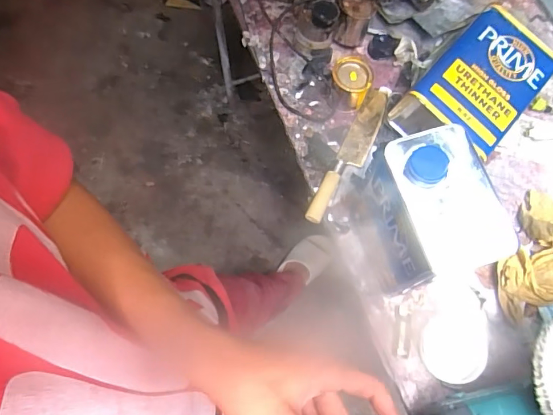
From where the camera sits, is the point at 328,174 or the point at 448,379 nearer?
the point at 448,379

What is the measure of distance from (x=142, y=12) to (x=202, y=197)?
89.8cm

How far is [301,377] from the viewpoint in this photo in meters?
0.285

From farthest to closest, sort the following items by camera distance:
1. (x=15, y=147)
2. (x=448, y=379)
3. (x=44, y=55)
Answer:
(x=44, y=55) → (x=448, y=379) → (x=15, y=147)

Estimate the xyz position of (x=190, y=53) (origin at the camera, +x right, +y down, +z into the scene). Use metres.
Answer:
(-0.348, -0.627, 1.728)

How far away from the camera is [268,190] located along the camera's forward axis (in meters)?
1.474

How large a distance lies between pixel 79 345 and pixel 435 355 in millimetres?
550

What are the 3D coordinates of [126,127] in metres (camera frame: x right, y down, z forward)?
(-0.580, -0.310, 1.651)

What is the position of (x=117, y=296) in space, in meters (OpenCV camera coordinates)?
(-0.114, 0.064, 0.305)

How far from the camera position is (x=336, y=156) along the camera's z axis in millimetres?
748

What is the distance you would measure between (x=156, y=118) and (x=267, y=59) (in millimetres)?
910

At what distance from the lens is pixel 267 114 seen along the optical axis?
5.228ft

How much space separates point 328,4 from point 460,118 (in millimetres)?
332

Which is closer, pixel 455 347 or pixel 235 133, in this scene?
pixel 455 347

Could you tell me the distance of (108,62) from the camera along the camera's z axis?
172.3cm

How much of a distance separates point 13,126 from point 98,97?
1.577m

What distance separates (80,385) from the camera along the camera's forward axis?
0.270 meters

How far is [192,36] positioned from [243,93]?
1.239 feet

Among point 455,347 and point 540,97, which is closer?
point 455,347

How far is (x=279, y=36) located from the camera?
2.768ft

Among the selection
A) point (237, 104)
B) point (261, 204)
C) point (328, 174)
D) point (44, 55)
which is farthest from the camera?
point (44, 55)

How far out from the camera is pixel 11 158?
281 millimetres

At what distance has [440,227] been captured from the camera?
0.685m
